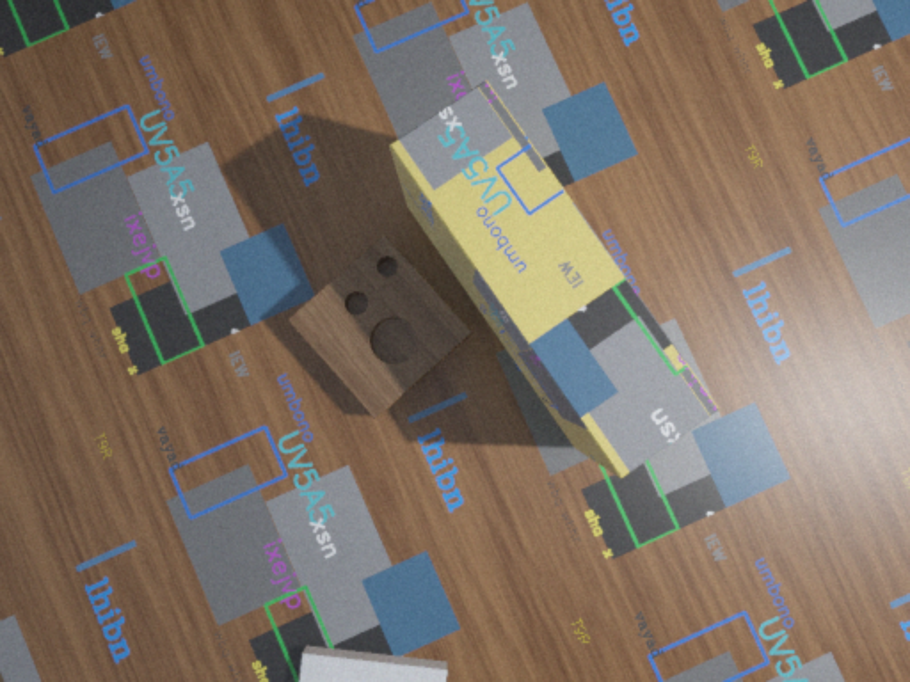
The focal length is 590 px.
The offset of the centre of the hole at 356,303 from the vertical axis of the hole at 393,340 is 3 cm.
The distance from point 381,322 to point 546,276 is 11 cm.
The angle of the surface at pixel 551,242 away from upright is 90 deg.
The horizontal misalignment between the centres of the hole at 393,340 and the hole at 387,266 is 4 cm.
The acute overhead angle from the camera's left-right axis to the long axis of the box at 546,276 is 55 deg.
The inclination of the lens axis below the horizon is 87 deg.
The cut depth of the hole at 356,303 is 1 cm.
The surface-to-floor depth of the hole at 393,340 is 1 cm.
